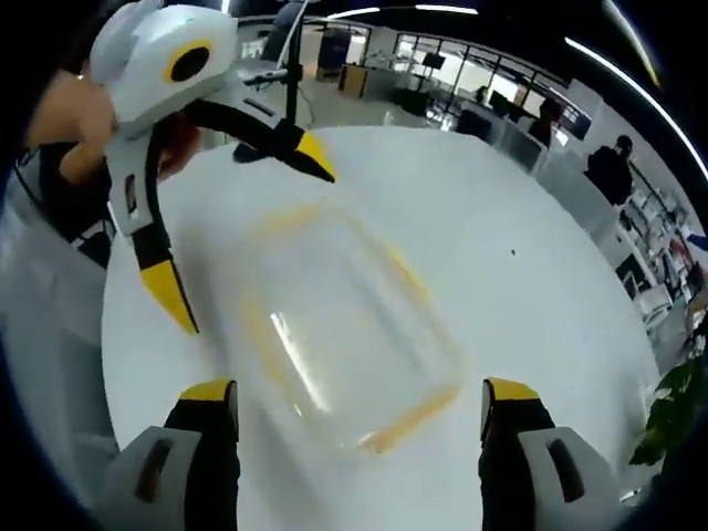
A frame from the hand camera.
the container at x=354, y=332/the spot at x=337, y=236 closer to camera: the container at x=354, y=332
